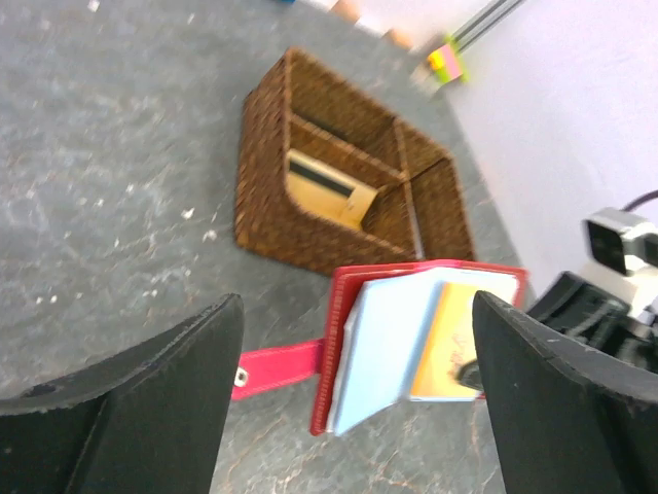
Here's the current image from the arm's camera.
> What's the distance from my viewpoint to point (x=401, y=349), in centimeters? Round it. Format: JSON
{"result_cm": 27}
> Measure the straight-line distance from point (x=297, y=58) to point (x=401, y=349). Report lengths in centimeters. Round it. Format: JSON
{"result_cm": 31}
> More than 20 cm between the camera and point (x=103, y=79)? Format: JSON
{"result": true}
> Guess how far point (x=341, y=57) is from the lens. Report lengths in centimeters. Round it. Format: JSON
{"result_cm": 65}
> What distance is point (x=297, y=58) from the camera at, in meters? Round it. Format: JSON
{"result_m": 0.44}
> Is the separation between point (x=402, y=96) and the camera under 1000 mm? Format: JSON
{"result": true}
